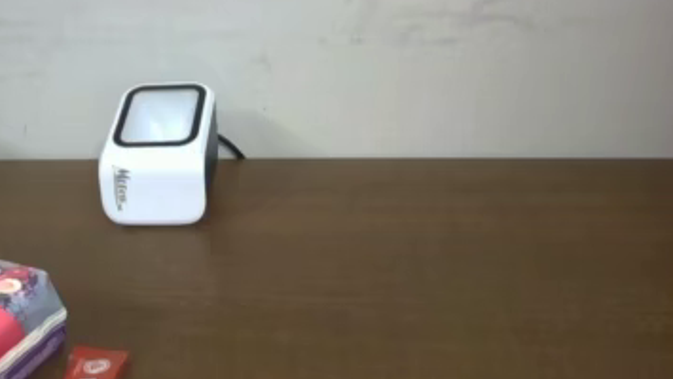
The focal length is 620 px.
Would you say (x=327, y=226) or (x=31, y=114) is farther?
(x=31, y=114)

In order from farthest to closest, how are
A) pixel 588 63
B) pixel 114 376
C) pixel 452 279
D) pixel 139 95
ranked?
pixel 588 63 → pixel 139 95 → pixel 452 279 → pixel 114 376

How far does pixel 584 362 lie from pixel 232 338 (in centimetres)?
20.4

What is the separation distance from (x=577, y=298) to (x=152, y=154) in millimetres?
326

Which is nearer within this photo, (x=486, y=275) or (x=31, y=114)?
(x=486, y=275)

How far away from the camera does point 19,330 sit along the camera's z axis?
313mm

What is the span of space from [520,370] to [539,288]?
87 mm

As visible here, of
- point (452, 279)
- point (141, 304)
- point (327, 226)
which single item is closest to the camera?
point (141, 304)

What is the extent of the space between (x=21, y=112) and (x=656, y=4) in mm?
611

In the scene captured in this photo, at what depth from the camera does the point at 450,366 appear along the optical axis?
36.0 centimetres

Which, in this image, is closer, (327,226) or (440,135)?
(327,226)

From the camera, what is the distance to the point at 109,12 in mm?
578

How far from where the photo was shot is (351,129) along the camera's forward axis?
629mm

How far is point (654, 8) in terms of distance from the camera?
0.578 meters

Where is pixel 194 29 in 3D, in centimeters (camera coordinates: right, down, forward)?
(-13.8, -15.4, 58.5)

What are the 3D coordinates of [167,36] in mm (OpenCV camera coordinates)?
(-165, -149, 589)

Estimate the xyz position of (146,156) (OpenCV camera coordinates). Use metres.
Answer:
(-0.155, -0.027, 0.488)

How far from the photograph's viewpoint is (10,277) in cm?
33.2

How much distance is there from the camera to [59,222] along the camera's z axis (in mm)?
509

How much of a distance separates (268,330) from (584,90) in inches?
15.43

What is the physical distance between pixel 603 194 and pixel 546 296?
17.7cm

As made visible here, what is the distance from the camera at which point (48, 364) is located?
1.135 ft

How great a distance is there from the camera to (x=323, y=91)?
2.010 feet
